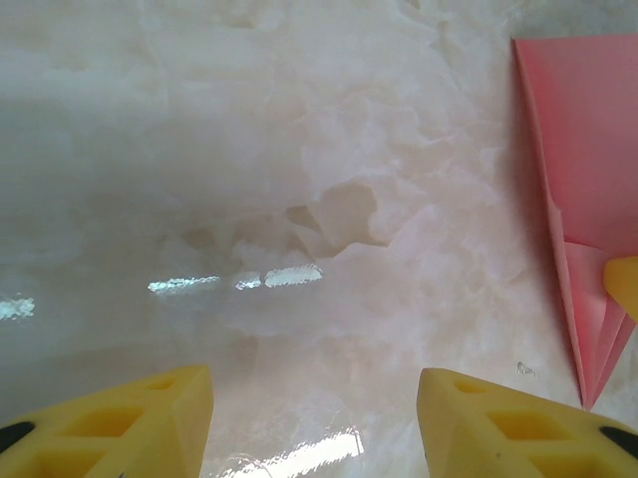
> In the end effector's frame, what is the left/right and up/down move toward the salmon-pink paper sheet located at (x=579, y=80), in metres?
right: 0.13 m, up: 0.06 m
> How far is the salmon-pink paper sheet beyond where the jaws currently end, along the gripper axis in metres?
0.14 m
